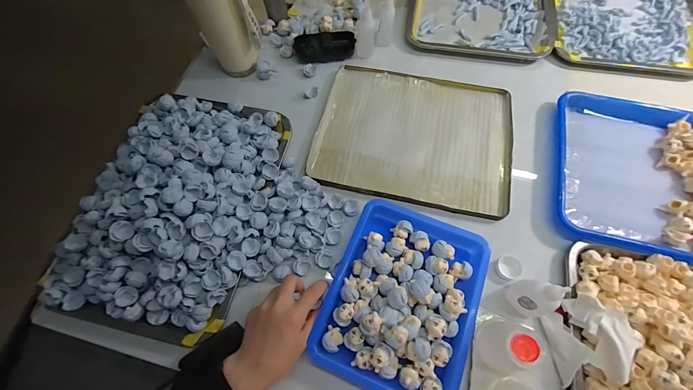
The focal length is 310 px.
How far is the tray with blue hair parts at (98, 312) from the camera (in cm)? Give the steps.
Opposite edges: (283, 114), (125, 332)
Real size ≈ 36.5 cm
Size in the image = sqrt((283 - 125)^2 + (332 - 114)^2) = 269 px
Distance from the camera = focal length * real size / size in the image = 310 * 36.5 / 269 = 42.1 cm
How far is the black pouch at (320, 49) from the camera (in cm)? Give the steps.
Opposite edges: (293, 49), (355, 45)
Real size ≈ 11.5 cm
Size in the image = sqrt((355 - 293)^2 + (49 - 45)^2) = 62 px
Distance from the camera = focal length * real size / size in the image = 310 * 11.5 / 62 = 57.5 cm
